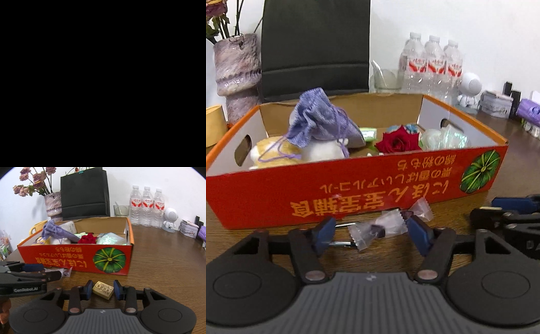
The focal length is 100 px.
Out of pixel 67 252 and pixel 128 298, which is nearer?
pixel 128 298

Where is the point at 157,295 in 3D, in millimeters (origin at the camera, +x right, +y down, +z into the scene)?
(49, 33, 73)

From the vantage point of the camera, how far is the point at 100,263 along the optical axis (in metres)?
0.18

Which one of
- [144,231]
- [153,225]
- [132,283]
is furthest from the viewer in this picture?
[153,225]

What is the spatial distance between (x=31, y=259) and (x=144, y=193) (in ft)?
1.84

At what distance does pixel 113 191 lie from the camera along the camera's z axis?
43.1cm

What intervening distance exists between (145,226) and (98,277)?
41.8cm

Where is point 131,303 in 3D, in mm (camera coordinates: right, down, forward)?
(21, 33, 65)

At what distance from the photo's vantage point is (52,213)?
46.4 centimetres

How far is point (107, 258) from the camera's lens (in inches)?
6.61

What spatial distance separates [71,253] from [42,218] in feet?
2.43

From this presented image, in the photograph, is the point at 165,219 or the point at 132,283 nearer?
the point at 132,283

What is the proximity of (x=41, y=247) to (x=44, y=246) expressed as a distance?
0.045 feet

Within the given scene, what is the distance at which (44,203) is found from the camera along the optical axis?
0.56 m

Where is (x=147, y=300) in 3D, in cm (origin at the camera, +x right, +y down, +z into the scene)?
(3.7, 3.5, 6.9)

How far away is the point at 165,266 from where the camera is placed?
202 millimetres

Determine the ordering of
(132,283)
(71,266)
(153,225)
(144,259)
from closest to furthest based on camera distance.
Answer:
(132,283), (71,266), (144,259), (153,225)

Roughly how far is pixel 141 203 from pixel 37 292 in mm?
524

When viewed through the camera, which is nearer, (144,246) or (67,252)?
(67,252)

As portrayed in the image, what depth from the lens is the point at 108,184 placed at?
41.0cm

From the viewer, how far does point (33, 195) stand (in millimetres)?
522

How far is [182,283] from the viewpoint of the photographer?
151 mm

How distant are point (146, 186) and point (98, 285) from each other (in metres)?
0.51
